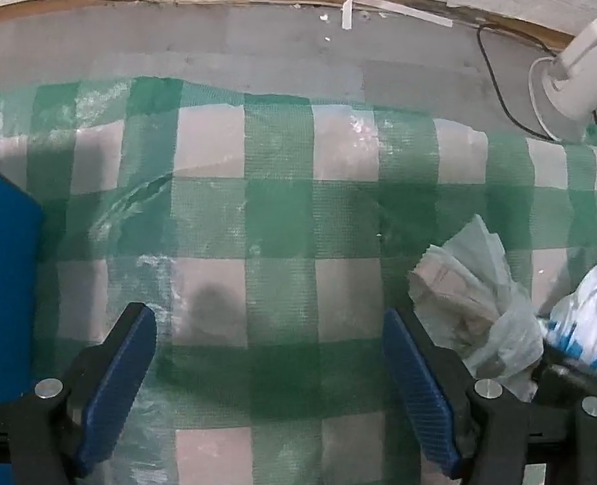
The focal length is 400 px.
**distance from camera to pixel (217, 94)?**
17.1 centimeters

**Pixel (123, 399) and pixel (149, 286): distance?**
7.2 centimeters

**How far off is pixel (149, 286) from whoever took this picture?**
15.1 centimeters

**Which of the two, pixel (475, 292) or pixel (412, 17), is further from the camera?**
Pixel (412, 17)

